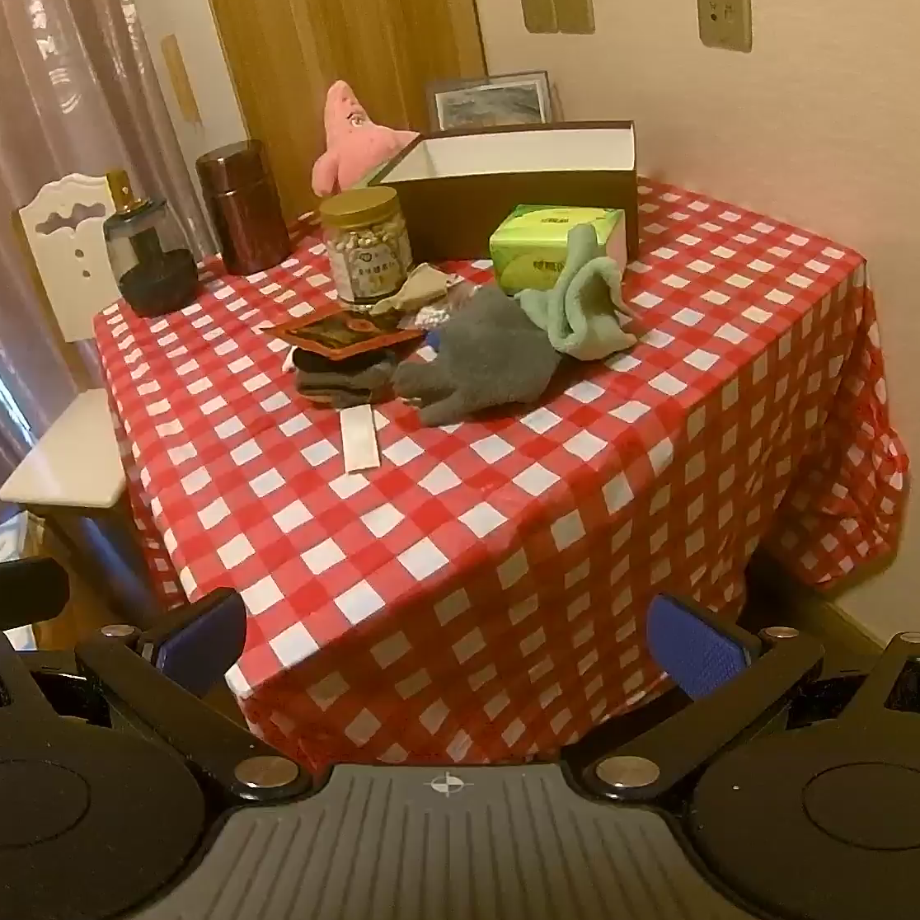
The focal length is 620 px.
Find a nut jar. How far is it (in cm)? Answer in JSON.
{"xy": [363, 224], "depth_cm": 65.0}
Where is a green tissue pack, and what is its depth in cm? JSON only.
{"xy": [528, 250], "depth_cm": 63.6}
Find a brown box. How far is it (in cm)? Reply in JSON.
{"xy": [458, 183], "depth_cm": 70.9}
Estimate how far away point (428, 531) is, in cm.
45.4
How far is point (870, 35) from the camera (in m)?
0.470
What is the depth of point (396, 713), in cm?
47.0
